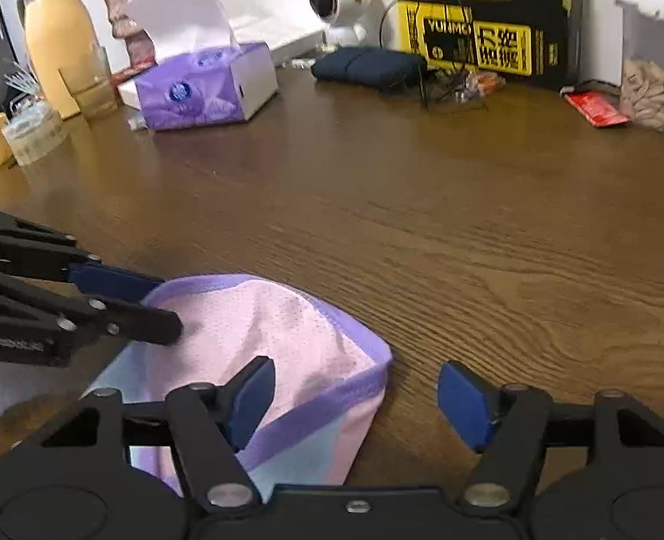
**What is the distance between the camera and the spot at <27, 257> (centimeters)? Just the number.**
19.8

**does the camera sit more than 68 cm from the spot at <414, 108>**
no

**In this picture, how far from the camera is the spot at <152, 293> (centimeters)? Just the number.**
23.4

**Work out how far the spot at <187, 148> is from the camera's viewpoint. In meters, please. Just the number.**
0.414

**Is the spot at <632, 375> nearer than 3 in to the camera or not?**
no

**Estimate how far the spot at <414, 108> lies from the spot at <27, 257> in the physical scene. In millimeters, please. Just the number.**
342

